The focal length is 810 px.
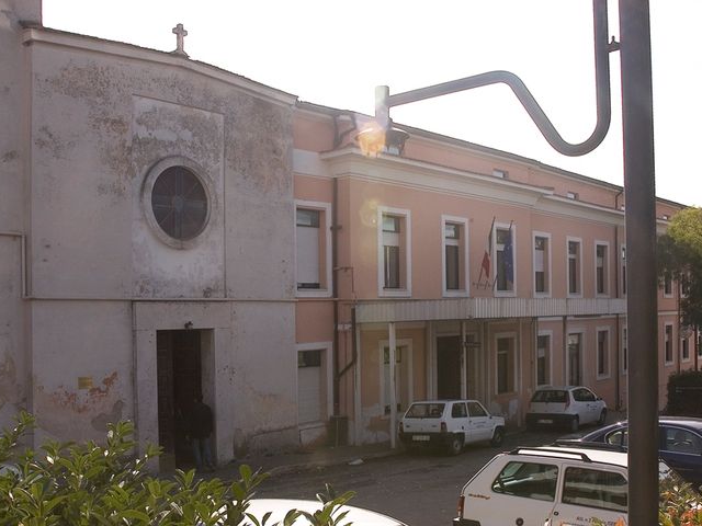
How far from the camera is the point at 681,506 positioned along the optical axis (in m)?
5.88

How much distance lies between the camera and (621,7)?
12.5ft

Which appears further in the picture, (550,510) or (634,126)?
(550,510)

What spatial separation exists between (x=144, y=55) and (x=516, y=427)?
17.9 m

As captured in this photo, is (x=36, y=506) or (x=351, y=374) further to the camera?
(x=351, y=374)

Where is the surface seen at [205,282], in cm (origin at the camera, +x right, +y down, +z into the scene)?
(-341, 45, 1909)

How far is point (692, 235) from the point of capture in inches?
1240

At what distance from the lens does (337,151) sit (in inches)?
873

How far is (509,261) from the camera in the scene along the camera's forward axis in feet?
90.2

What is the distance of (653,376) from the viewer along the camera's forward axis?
3683 millimetres

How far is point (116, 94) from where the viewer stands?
17.4 metres

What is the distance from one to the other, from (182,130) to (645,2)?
15901 millimetres

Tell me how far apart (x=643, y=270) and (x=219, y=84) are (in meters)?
17.1

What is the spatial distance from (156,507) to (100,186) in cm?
1482

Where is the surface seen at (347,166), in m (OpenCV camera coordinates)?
(-0.11, -2.69, 22.42)

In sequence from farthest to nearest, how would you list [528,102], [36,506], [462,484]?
[462,484] → [528,102] → [36,506]

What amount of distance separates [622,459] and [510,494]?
1376 mm

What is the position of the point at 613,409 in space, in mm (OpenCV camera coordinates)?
(11647, 6492, 35798)

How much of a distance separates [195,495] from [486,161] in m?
27.6

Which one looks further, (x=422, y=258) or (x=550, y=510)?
(x=422, y=258)

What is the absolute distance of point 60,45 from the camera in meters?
16.6

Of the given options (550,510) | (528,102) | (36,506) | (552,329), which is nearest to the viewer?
(36,506)

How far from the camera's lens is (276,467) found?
18.5 metres
